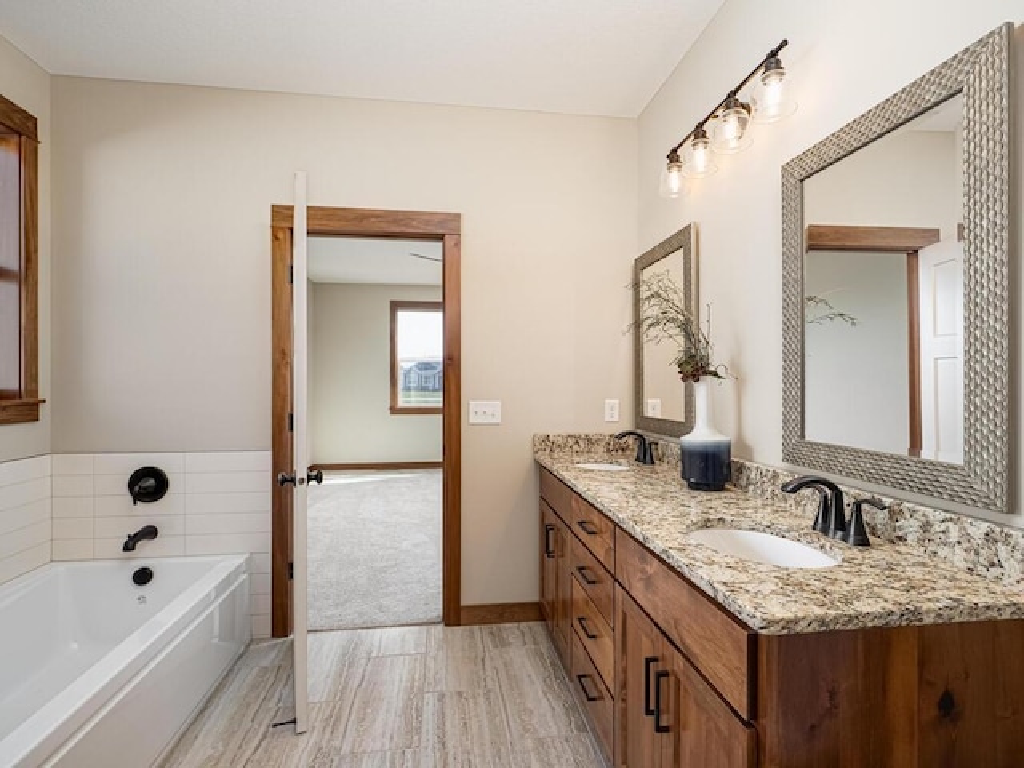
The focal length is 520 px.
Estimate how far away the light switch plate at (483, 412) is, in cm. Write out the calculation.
Endpoints: (468, 412), (501, 412)
Actual size ≈ 17.6 cm
Size in pixels = 501 - 468 = 33 px
Distance from the camera = focal length * actual size / size in pixels = 520 * 17.6 / 33 = 277.3 cm
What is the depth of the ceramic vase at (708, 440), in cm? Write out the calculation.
Endpoints: (705, 376), (705, 491)
Actual size ≈ 39.9 cm
Size in pixels = 491 - 376 = 115 px
Distance from the camera = focal length * actual size / size in pixels = 520 * 39.9 / 115 = 180.4 cm
